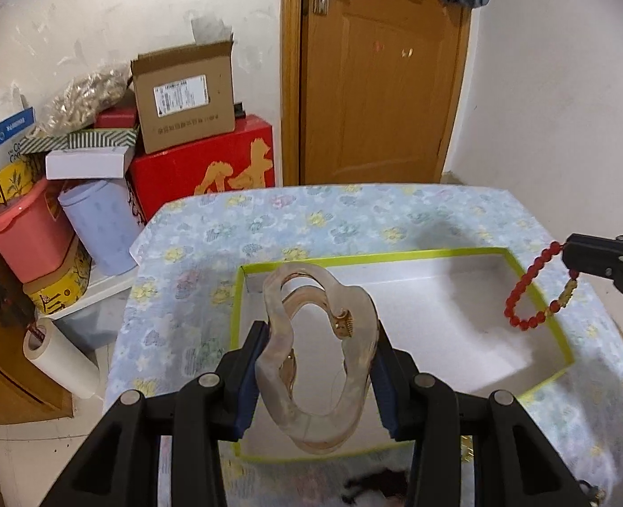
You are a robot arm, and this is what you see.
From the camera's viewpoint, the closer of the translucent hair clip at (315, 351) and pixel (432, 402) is pixel (432, 402).
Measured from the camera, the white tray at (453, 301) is 23.3 cm away.
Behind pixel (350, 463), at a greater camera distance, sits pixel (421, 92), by 80.8 cm.
